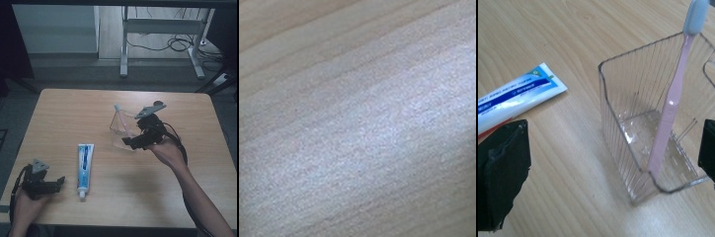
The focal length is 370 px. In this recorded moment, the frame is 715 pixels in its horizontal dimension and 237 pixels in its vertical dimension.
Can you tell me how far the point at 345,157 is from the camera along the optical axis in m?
0.105

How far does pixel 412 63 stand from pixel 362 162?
0.036 metres

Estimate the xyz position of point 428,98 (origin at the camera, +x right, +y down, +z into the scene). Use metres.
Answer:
(0.022, -0.006, 0.113)

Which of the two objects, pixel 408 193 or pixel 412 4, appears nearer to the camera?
pixel 408 193

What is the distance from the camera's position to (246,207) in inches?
3.89

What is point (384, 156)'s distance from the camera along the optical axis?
10.6 centimetres

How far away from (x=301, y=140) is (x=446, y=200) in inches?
1.70

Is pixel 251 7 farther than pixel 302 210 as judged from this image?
Yes

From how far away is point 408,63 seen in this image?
117 millimetres

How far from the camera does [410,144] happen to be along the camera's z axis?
0.108m

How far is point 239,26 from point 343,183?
6.1 centimetres

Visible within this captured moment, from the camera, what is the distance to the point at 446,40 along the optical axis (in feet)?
0.396

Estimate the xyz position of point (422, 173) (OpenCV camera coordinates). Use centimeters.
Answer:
(1.8, 1.5, 10.5)

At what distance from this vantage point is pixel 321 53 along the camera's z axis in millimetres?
116

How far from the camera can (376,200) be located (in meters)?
0.102

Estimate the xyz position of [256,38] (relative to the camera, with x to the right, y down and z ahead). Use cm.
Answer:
(-3.3, -2.6, 11.7)

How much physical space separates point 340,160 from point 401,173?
1.7cm

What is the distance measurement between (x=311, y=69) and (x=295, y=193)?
0.038 meters

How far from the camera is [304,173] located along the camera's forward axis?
0.337 feet
